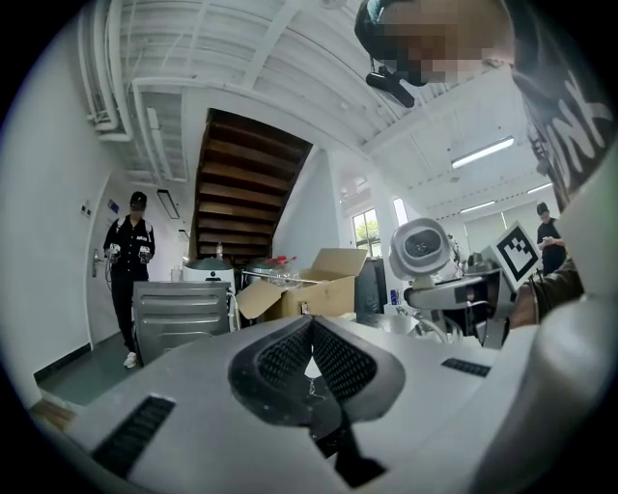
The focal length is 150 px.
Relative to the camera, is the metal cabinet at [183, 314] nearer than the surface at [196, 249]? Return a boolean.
True
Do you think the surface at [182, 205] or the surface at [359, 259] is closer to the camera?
The surface at [359, 259] is nearer.
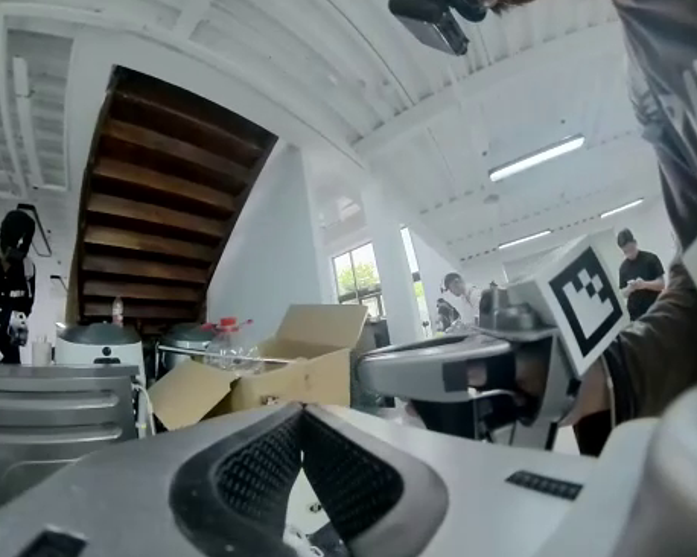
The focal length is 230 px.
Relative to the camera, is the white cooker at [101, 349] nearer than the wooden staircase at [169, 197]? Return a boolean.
True
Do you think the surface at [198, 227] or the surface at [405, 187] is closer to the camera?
The surface at [198, 227] is nearer.
